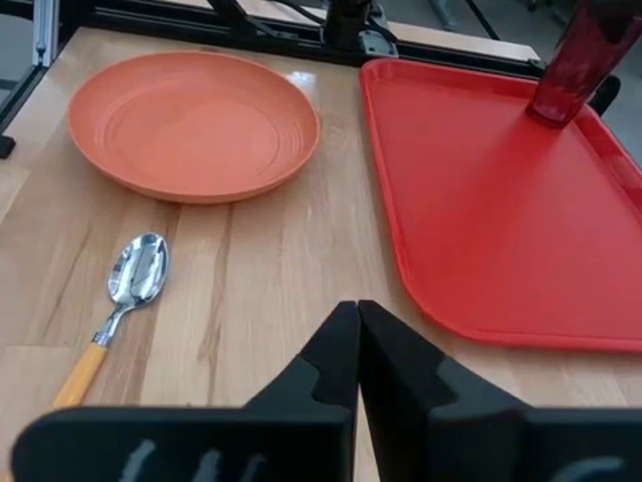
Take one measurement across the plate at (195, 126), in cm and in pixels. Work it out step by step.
Physical span ≈ 23.8 cm
Edge pixels: (68, 127), (318, 127)
Apparent span = 318 − 68 = 250 px
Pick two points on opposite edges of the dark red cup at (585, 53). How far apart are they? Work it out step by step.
Physical span ≈ 7.3 cm
Edge pixels: (559, 41), (613, 67)
Apparent span = √((613 − 559)² + (67 − 41)²) = 60 px
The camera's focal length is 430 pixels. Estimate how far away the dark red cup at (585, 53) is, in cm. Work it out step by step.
Distance = focal length × physical span / apparent span = 430 × 7.3 / 60 = 52.3 cm
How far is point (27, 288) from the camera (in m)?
0.310
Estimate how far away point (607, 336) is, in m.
0.372
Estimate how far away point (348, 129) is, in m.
0.513
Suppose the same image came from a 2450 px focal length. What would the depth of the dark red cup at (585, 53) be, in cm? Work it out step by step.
Distance = focal length × physical span / apparent span = 2450 × 7.3 / 60 = 298.1 cm
